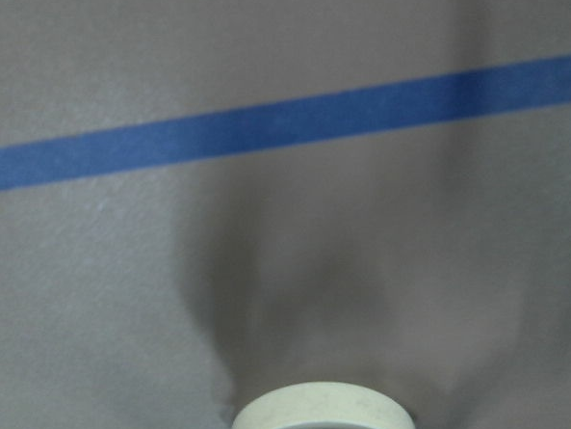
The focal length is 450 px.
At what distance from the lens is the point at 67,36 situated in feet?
0.393

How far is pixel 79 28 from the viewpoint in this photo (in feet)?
0.390

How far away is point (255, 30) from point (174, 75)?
0.026 metres

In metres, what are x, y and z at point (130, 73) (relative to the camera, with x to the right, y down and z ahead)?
(-0.043, -0.039, 0.124)

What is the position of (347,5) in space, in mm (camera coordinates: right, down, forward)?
(16, -54, 116)

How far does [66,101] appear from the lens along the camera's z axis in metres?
0.128

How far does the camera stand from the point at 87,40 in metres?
0.120

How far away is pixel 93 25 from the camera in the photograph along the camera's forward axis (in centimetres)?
11.8

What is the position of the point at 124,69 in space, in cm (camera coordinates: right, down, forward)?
(-4.4, -4.0, 12.4)

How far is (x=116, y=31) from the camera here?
0.391 feet

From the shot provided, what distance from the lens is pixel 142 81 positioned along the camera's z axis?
125mm

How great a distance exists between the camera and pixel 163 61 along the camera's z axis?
0.403 feet

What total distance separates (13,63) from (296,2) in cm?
7.9

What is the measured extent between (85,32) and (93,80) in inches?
0.49

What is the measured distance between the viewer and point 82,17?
0.386 ft

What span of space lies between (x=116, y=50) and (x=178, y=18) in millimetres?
19

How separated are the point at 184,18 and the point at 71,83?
1.46 inches
